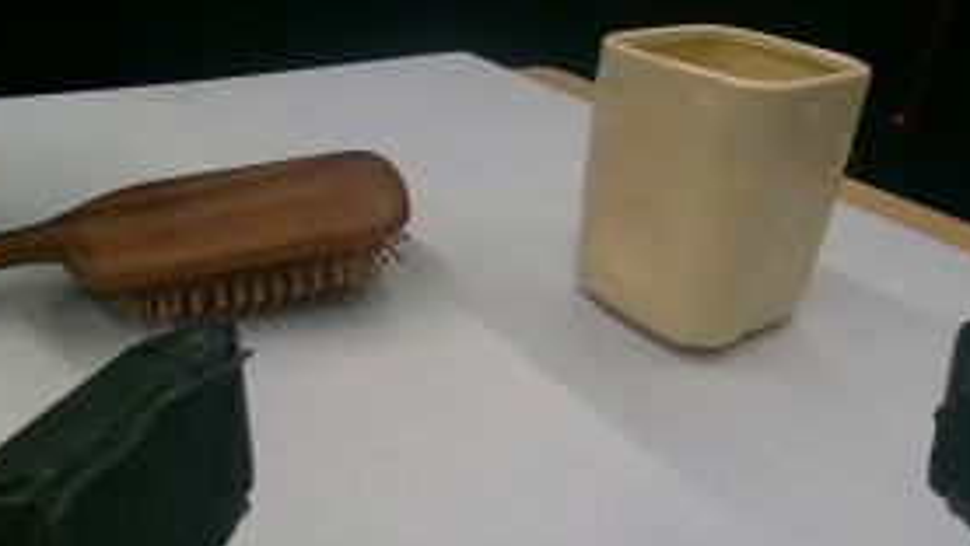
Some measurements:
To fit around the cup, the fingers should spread 9.5cm.
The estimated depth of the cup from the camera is 24.8cm.
